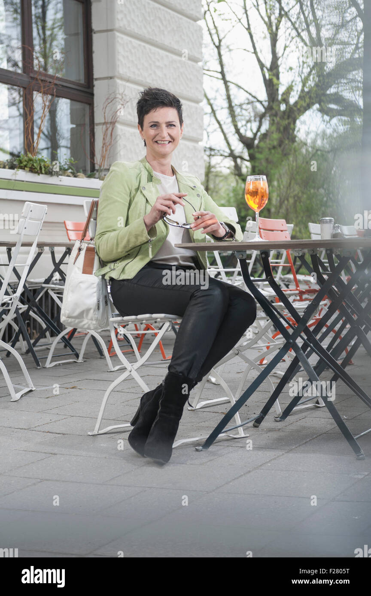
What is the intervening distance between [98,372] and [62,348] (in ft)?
4.18

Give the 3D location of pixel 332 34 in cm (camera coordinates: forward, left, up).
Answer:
(904, -192, 344)

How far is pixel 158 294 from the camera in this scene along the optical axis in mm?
3016

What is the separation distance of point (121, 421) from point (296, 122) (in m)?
14.5

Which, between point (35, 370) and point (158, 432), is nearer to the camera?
point (158, 432)

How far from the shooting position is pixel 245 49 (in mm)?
17234

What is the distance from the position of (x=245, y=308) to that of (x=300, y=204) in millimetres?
12941

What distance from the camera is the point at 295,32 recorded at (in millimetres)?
15930

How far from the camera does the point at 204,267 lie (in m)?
3.29

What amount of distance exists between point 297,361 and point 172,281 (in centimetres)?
82

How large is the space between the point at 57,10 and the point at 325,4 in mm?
3658

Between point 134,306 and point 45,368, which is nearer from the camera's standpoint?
point 134,306

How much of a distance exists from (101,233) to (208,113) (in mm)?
15700

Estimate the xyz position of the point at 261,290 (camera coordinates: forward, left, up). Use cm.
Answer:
(484, -53, 5)

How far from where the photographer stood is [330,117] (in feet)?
34.0

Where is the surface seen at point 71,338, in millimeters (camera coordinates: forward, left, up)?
(6160, 1011, -364)

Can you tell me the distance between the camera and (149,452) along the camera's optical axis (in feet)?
9.05

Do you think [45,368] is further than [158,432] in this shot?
Yes

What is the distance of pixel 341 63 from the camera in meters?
9.18

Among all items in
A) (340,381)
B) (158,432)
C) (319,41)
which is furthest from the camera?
(319,41)

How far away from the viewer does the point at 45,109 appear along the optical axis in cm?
751

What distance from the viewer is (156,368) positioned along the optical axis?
16.9ft

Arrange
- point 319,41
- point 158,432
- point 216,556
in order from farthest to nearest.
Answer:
1. point 319,41
2. point 158,432
3. point 216,556
